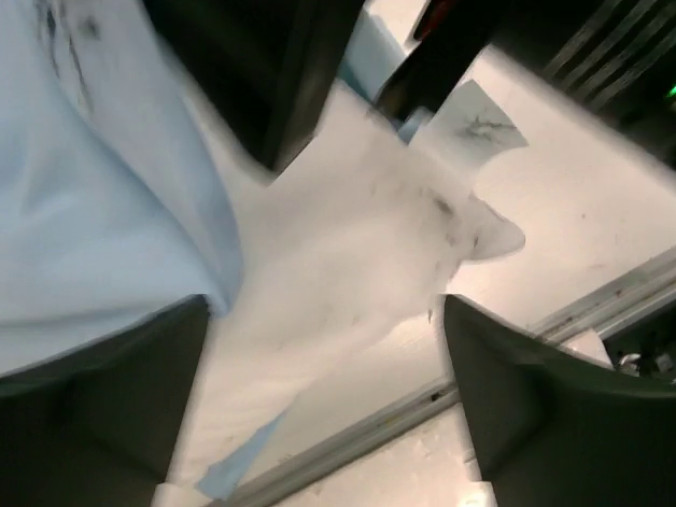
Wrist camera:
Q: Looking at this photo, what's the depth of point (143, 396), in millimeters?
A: 102 millimeters
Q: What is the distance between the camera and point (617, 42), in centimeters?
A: 9 centimeters
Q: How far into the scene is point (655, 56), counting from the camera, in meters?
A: 0.09 meters
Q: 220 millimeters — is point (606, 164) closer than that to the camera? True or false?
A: False
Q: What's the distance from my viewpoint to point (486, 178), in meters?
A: 0.40 meters
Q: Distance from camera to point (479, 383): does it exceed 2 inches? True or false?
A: True
